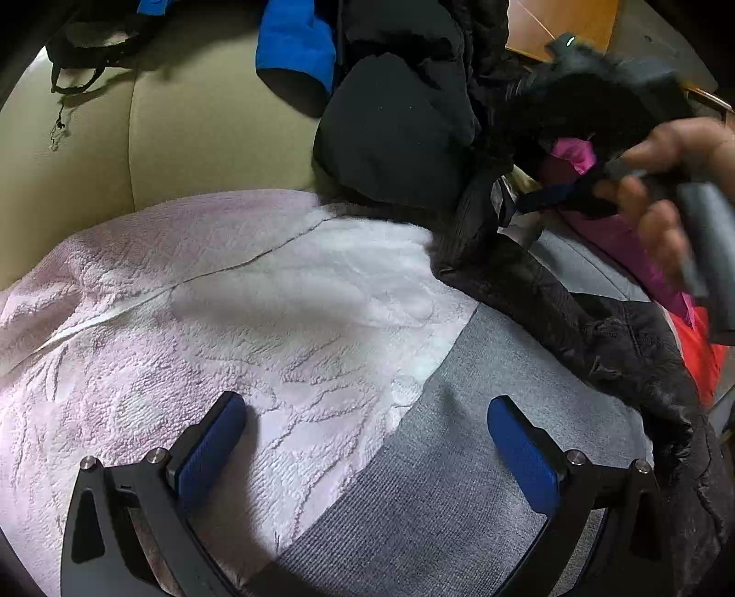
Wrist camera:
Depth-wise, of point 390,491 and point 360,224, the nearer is point 390,491.
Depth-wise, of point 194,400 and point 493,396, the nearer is point 194,400.
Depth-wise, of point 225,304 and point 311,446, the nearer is point 311,446.
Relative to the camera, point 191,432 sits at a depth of 7.9 cm.
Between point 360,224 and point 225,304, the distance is 18.2 cm.
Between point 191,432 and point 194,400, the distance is 6.7 cm.
